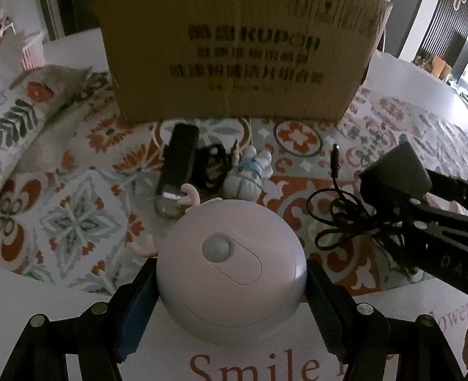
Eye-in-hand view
From where this photo was taken, how far away is the tall cardboard box at pixel (234, 48)? [mm] Answer in JSON.
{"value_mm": 157}
I need to know: is the surface at (60, 201) over 340 millimeters from the camera? Answer in JSON.
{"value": false}
I want the one farther from the camera, the white dome-shaped sensor light at pixel (231, 266) or the adapter at pixel (395, 171). Answer in JSON.
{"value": "adapter"}
Measured from the camera, is the black flashlight at pixel (177, 159) farther than the surface at (240, 359)? Answer in JSON.
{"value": true}
From this vantage point, how far off is the surface at (202, 93)? [mm] Answer in JSON.
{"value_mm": 190}
Depth-wise, the surface at (137, 324) or the surface at (265, 45): which comes first? Answer in JSON.
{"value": "surface at (137, 324)"}
Work out whether the surface at (340, 345) or the surface at (183, 378) is the more distant one. Answer in JSON.
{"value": "surface at (183, 378)"}
I'd like to know the distance between the tall cardboard box at pixel (234, 48) and the white dome-shaped sensor light at pixel (231, 266). [mm] Answer in JSON.
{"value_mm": 154}
